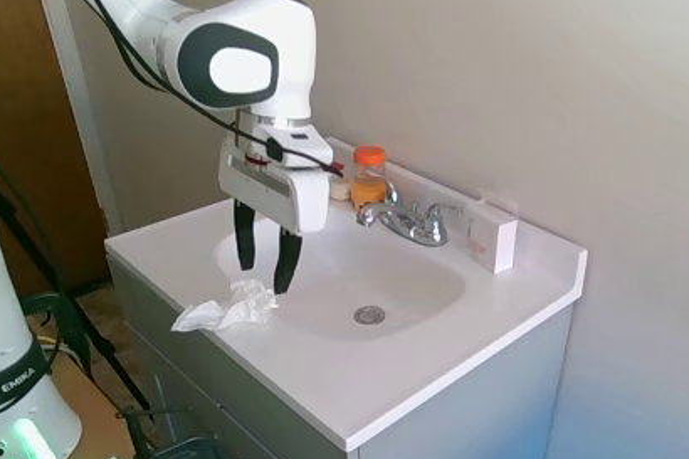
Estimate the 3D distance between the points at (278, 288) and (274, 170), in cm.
15.6
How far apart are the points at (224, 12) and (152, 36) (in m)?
0.082
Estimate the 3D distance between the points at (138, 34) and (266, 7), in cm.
14.1
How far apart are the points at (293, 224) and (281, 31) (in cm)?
21.0
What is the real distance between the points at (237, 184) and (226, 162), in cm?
3.8
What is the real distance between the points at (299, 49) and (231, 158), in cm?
19.0
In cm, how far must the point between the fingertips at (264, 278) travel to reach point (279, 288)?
4.8
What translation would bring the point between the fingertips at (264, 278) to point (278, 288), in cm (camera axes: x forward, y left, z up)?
-3.7, -2.7, -1.5
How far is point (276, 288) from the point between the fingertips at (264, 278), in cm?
4.9
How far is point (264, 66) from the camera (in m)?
0.700
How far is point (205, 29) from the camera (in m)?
0.657
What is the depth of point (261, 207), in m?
0.820
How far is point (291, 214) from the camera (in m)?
0.775
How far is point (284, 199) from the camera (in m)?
0.780
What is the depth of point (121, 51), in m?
0.733
